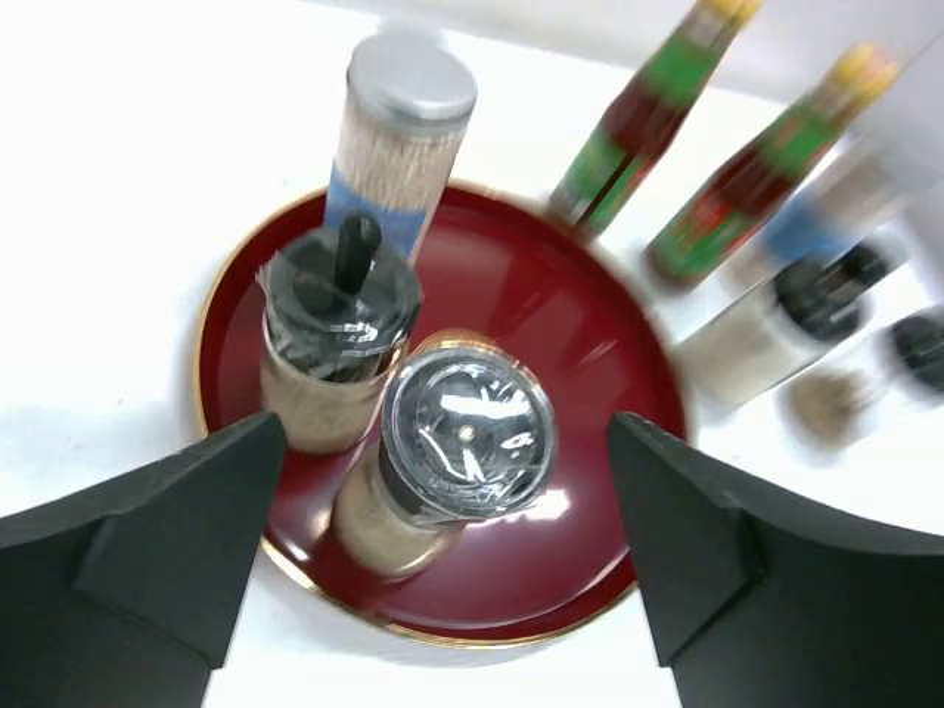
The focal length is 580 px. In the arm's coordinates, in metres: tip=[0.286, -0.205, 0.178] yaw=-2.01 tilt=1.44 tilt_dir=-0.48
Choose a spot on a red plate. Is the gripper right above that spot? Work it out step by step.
Red plate: pixel (522, 578)
Spot straight below the gripper: (406, 475)
Error right in the picture ≈ 0.096 m
Error up in the picture ≈ -0.002 m
Picture right, in the arm's axes = (cos(yaw), sin(yaw)) = (cos(-2.01), sin(-2.01)) = (-0.425, -0.905)
Picture up, in the arm's axes = (-sin(yaw), cos(yaw)) = (0.905, -0.425)
Move = error right * picture right + error up * picture up = 0.096 * (-0.425, -0.905) + (-0.002) * (0.905, -0.425) = (-0.043, -0.086) m
New position = tip + move = (0.286, -0.205) + (-0.043, -0.086) = (0.243, -0.291) m
Length of the move = sqrt((-0.043)^2 + (-0.086)^2) = 0.096 m
Lined up (within 0.02 m)? 0.096 >= 0.02, so no
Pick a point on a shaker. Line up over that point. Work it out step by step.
Shaker: pixel (342, 294)
Spot straight below the gripper: (406, 475)
Error right in the picture ≈ -0.025 m
Error up in the picture ≈ 0.075 m
Picture right, in the arm's axes = (cos(yaw), sin(yaw)) = (cos(-2.01), sin(-2.01)) = (-0.425, -0.905)
Picture up, in the arm's axes = (-sin(yaw), cos(yaw)) = (0.905, -0.425)
Move = error right * picture right + error up * picture up = -0.025 * (-0.425, -0.905) + 0.075 * (0.905, -0.425) = (0.079, -0.009) m
New position = tip + move = (0.286, -0.205) + (0.079, -0.009) = (0.365, -0.214) m
Length of the move = sqrt(0.079^2 + (-0.009)^2) = 0.080 m
Lined up already (within 0.02 m)? 0.080 >= 0.02, so no
